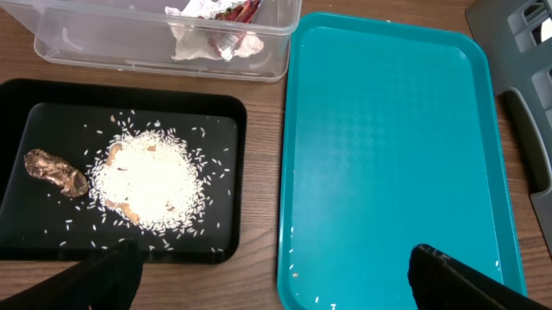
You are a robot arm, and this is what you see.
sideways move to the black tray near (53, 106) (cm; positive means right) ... -26.9
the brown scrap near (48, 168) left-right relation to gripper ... left
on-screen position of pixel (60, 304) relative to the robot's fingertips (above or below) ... below
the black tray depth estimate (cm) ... 33.2
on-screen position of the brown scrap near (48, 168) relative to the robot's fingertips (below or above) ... above
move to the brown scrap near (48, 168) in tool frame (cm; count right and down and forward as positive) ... (-24.1, 6.9, 18.6)
